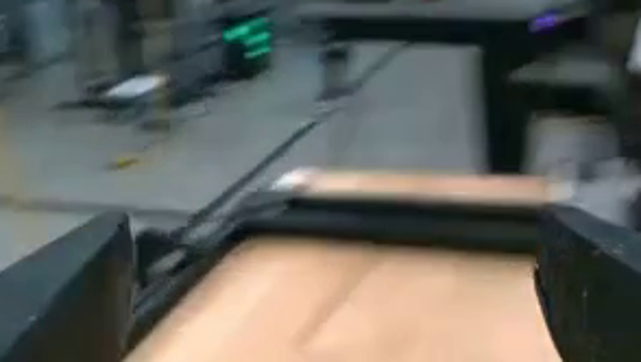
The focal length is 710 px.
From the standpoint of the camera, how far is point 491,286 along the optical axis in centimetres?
56.8

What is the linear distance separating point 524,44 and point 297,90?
3402 millimetres

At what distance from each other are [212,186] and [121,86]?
1.463m

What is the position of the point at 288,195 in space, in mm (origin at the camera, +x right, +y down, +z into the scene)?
(-34, 13, 723)

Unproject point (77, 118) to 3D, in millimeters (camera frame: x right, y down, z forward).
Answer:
(-1504, -382, 4239)

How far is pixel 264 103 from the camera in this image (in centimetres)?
413.0

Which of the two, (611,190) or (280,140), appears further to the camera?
(280,140)

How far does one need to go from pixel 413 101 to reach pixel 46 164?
1.954 metres

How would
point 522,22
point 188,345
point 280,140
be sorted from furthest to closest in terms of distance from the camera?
point 280,140 → point 522,22 → point 188,345

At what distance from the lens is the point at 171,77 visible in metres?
4.200

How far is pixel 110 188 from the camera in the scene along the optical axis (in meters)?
3.091

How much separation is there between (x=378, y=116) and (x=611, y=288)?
3613mm

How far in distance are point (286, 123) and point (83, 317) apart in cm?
369.1

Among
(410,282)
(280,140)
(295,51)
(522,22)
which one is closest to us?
(410,282)

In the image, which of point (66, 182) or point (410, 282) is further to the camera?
point (66, 182)

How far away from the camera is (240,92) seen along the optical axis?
14.648 feet

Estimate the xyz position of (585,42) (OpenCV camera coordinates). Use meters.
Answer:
(0.350, -0.186, 0.953)

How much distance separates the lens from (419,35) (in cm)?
106.0

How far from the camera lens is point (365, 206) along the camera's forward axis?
2.272 ft

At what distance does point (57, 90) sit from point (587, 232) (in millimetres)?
5217

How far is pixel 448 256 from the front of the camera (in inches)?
24.33

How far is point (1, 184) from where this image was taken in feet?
10.609

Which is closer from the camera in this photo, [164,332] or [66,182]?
[164,332]
